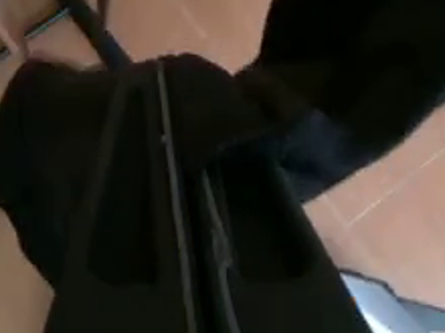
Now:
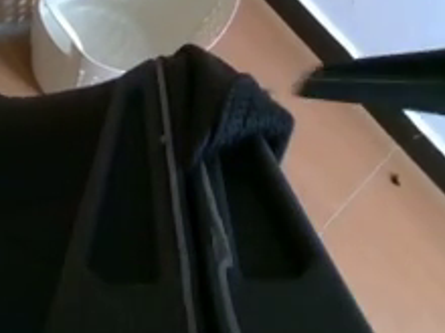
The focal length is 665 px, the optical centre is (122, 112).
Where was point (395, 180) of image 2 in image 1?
out of view
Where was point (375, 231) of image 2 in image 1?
out of view
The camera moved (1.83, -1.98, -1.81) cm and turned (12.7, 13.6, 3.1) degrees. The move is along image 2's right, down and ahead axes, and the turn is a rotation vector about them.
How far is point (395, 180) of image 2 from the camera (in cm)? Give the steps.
Match in image 1: out of view, so can't triangulate
Depth ~ 168.0 cm
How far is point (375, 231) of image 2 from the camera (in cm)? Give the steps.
Match in image 1: out of view, so can't triangulate
Depth ~ 159.6 cm
